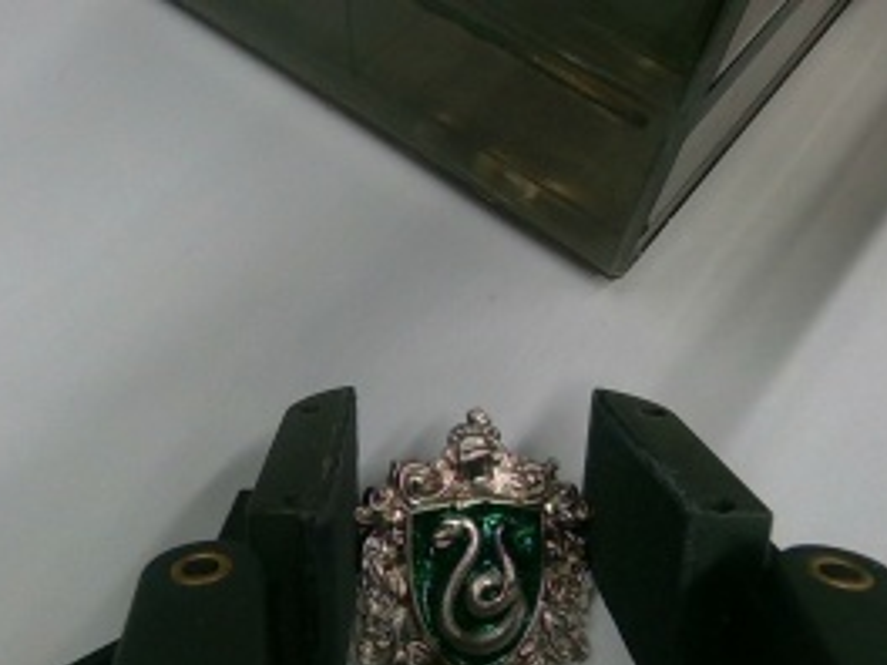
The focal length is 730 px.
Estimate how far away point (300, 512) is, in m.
0.071
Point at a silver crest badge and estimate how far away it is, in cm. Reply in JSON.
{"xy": [475, 589], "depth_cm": 8.4}
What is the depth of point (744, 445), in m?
0.122
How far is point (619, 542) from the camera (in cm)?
8.6
